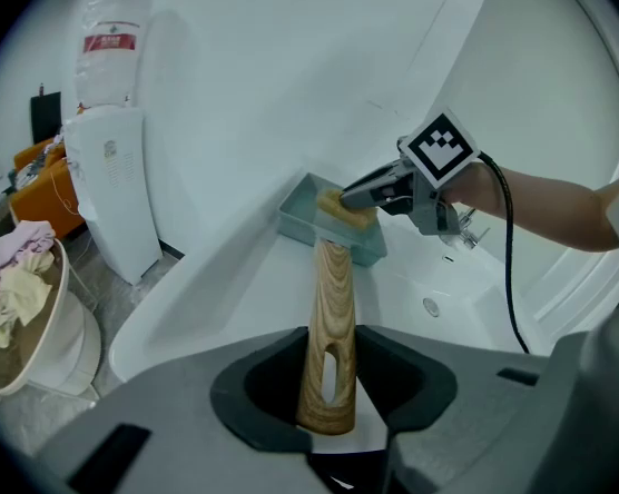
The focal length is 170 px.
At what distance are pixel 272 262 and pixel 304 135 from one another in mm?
394

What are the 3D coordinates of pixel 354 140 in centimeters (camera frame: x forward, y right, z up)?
(39.8, 11.6, 28.9)

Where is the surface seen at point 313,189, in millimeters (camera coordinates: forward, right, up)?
(360, 7, 127)

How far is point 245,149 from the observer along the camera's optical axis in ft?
1.564

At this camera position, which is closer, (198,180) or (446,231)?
(446,231)

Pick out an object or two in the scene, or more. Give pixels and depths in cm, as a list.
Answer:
- wooden handle (333,331): 9.8 cm

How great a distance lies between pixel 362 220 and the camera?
0.847 feet

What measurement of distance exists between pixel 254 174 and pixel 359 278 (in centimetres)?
47.5

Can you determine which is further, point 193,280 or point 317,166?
point 317,166

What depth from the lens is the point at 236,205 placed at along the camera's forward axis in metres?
0.598

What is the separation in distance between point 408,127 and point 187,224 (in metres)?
0.962

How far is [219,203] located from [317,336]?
2.194 feet

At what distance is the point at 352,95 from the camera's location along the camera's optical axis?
33.2cm

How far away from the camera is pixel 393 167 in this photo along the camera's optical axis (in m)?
0.217

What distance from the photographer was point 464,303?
0.460m

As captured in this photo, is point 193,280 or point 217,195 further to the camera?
point 217,195

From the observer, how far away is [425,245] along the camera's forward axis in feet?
1.344

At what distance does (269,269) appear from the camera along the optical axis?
0.193 meters
